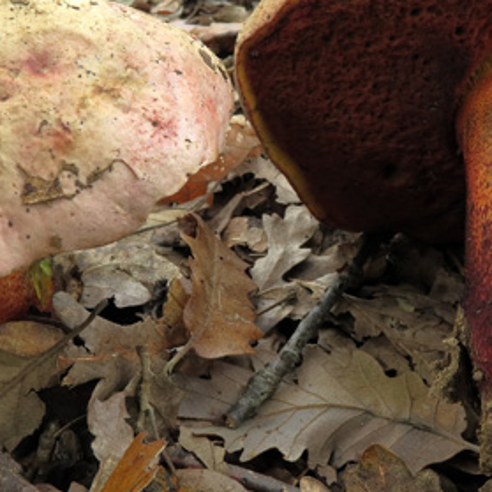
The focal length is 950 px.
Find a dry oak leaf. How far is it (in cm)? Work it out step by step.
Location: (330, 410)
Endpoints: (182, 402), (464, 420)
Span in pixels = √((464 - 182)² + (420 - 402)²) = 283 px
True span ≈ 7.1 cm
Distance from the camera = focal length · true span / span in pixels = 950 · 7.1 / 283 = 23.8 cm
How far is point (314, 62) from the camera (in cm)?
22.7
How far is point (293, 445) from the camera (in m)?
0.231
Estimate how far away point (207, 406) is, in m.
0.244
